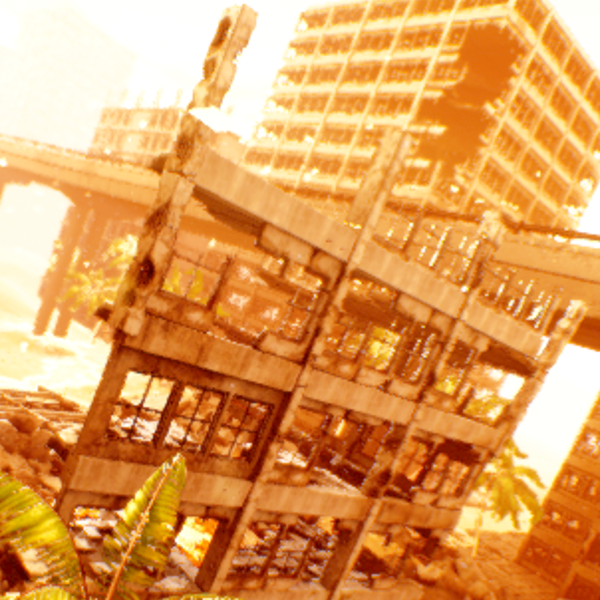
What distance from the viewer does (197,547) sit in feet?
81.9

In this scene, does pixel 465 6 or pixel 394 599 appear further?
pixel 465 6

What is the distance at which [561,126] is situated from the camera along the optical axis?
221ft

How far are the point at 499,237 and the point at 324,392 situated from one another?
6739mm

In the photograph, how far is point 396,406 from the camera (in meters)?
17.9

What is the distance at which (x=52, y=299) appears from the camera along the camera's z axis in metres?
70.7

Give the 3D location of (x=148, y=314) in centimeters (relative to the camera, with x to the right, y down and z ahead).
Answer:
(-290, 29, 1170)

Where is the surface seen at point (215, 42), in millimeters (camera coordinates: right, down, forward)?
(-1613, -4511, 11801)

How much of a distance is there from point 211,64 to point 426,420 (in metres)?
11.8

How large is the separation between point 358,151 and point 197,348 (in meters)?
52.8

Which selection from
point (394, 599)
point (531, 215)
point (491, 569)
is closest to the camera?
point (394, 599)

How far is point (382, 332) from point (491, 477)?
40.7ft

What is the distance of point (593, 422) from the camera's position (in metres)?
51.0

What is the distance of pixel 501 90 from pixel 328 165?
16.3 metres

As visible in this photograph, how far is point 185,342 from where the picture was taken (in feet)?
40.7

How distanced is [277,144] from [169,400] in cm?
6087

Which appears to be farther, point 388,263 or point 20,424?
point 20,424

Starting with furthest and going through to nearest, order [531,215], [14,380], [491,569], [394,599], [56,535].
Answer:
1. [531,215]
2. [14,380]
3. [491,569]
4. [394,599]
5. [56,535]

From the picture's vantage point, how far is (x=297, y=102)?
2779 inches

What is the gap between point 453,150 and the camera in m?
70.3

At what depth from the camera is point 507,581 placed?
4413 centimetres

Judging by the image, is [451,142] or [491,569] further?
[451,142]

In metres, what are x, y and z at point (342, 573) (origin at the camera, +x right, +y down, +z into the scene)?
(1.16, 7.97, 18.33)
